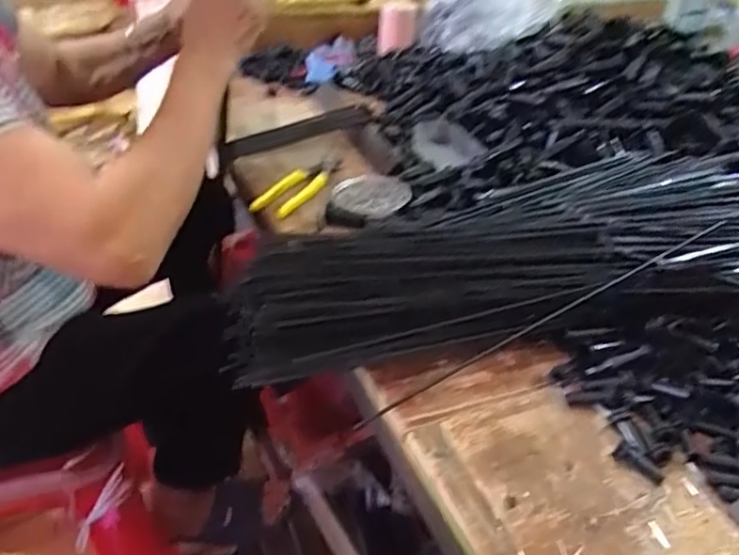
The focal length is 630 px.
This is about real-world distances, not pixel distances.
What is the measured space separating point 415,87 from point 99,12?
170.8 cm

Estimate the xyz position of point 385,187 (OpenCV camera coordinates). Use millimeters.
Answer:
(20, -109, 762)

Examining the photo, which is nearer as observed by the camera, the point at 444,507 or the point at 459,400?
the point at 444,507

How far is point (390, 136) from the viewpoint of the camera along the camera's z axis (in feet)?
2.95

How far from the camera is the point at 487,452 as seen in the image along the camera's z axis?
46.1 centimetres

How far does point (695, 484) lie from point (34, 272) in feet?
2.17

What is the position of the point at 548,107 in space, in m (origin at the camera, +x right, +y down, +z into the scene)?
(0.235, -0.222, 0.822)

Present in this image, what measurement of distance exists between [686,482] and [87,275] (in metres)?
0.51

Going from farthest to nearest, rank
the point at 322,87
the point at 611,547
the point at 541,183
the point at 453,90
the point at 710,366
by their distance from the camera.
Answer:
1. the point at 322,87
2. the point at 453,90
3. the point at 541,183
4. the point at 710,366
5. the point at 611,547

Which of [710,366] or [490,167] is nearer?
[710,366]

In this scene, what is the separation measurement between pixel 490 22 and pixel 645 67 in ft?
1.15

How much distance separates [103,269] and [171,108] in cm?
16.4

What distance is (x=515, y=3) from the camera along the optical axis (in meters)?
1.08

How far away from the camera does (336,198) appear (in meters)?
0.74

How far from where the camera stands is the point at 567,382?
1.695ft

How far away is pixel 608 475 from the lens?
45.0cm

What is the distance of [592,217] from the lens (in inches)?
23.08

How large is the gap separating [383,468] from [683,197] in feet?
2.17

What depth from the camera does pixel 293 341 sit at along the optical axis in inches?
19.82

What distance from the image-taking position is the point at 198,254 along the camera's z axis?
108.5 centimetres

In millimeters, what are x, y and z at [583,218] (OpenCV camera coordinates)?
(199, -55, 584)

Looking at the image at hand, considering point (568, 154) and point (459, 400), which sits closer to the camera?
point (459, 400)

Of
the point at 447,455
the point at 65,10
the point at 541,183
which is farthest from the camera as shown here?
the point at 65,10
